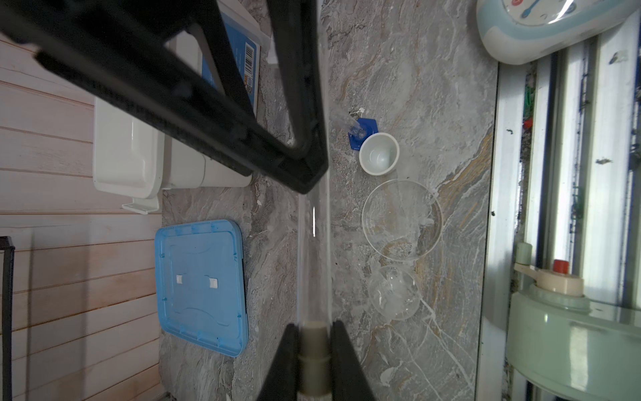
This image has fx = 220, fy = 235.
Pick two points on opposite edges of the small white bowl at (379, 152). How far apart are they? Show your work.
True span: about 4.9 cm
Edge pixels: (379, 132), (379, 175)
Span in pixels = 175 - 132 = 43 px
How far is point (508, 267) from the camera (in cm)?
23.3
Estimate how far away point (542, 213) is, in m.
0.22
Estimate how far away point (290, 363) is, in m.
0.07
